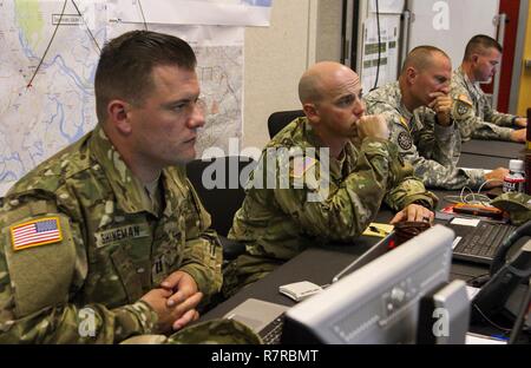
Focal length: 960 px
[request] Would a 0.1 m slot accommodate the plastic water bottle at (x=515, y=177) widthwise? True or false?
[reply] True.
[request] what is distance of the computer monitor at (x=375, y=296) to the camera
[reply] Approximately 185.2 cm.
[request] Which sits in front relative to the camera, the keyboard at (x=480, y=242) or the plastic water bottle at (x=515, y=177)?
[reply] The keyboard.
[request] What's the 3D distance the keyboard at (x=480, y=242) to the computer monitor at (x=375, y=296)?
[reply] Approximately 145.8 cm.
